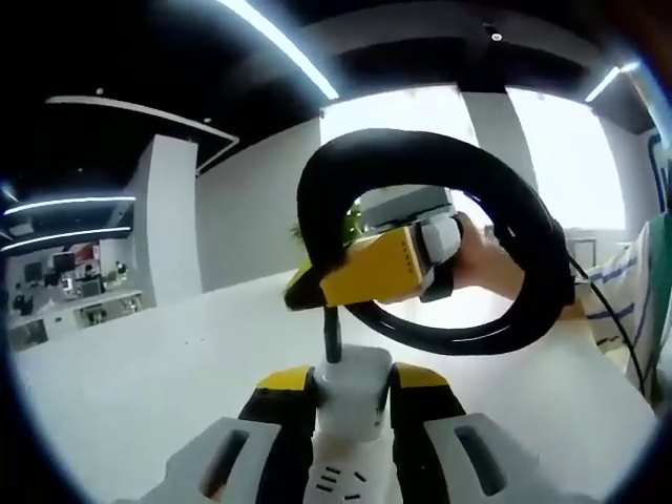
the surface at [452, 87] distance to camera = 172 cm.
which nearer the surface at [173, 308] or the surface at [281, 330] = The surface at [281, 330].
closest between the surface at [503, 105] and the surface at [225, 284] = The surface at [503, 105].
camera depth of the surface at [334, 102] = 214 cm.
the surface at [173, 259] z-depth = 198 cm.
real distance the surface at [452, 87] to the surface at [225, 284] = 385 cm.
